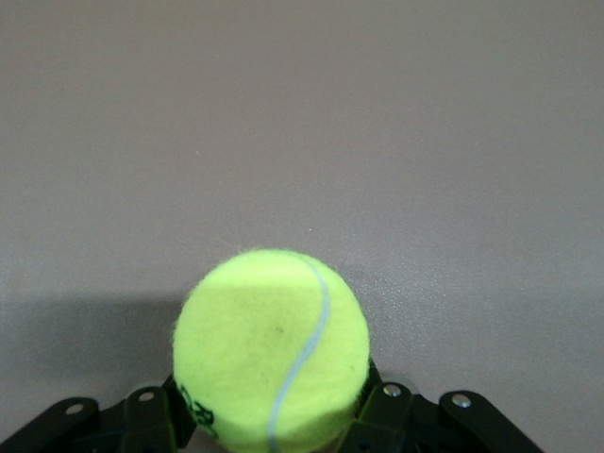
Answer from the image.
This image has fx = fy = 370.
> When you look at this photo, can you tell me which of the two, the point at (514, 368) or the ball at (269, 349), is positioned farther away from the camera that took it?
the point at (514, 368)
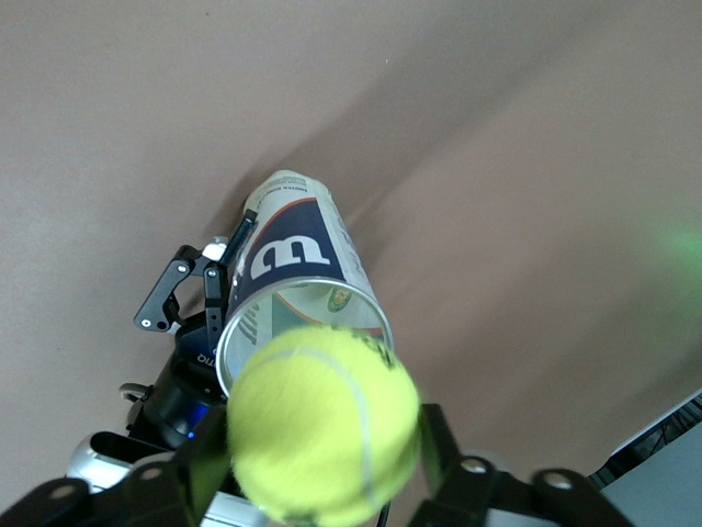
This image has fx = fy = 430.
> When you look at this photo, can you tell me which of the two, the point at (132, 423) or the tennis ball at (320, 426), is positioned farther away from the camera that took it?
the point at (132, 423)
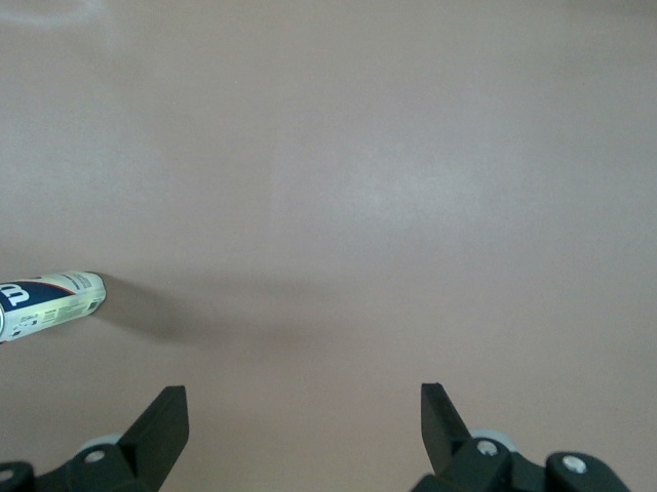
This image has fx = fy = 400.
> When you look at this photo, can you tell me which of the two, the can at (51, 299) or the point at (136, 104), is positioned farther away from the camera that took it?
the point at (136, 104)
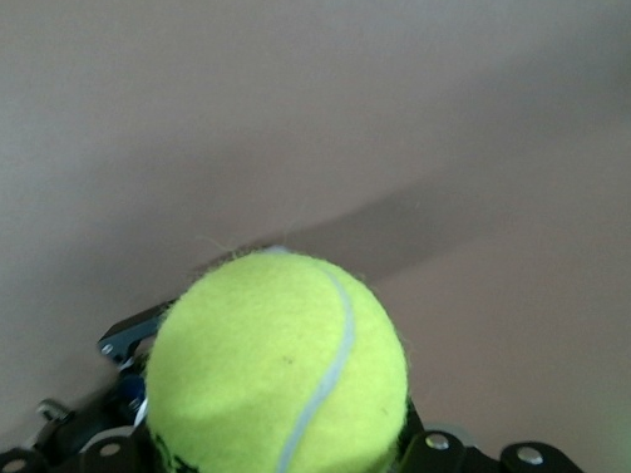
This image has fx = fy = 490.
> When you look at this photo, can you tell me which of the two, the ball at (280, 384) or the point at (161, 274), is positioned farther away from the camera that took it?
the point at (161, 274)
